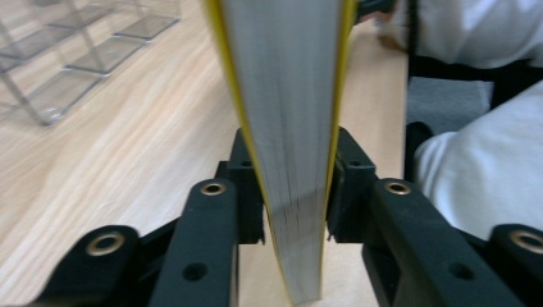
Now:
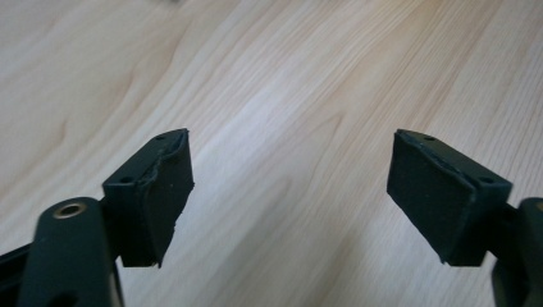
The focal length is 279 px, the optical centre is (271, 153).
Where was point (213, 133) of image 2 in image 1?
hidden
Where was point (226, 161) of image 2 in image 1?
hidden
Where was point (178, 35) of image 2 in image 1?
[51, 158]
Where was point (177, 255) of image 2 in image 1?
out of view
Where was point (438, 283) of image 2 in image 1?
out of view
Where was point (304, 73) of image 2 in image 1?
[173, 178]
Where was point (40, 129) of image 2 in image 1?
out of view
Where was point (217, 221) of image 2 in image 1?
out of view
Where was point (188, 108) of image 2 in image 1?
[62, 231]
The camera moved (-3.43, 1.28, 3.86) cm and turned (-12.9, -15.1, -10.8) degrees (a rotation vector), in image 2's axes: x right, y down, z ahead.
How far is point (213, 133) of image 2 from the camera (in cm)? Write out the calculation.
In image 1: hidden, so can't triangulate
Estimated depth ≈ 15.6 cm
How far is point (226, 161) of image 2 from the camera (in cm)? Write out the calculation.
In image 1: hidden, so can't triangulate
Estimated depth ≈ 14.7 cm
